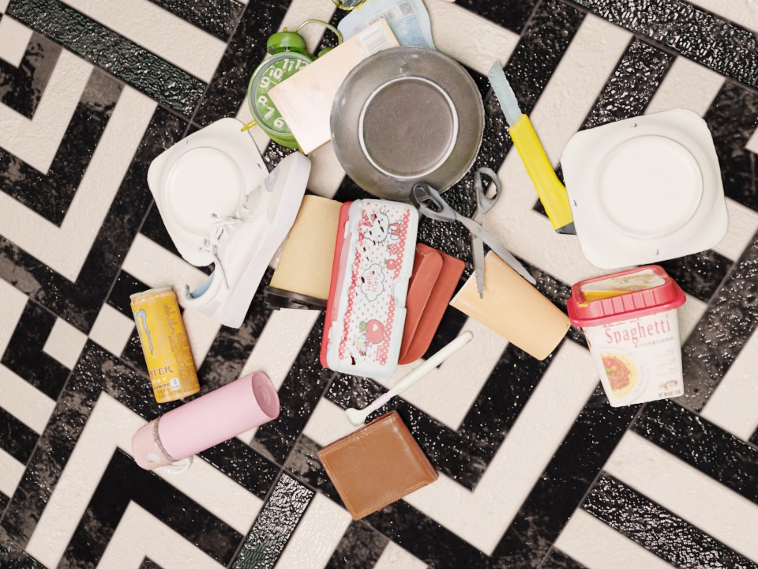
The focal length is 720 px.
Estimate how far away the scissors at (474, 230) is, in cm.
81.6
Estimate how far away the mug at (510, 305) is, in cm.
82.8
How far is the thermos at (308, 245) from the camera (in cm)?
88.0
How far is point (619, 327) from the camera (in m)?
0.724
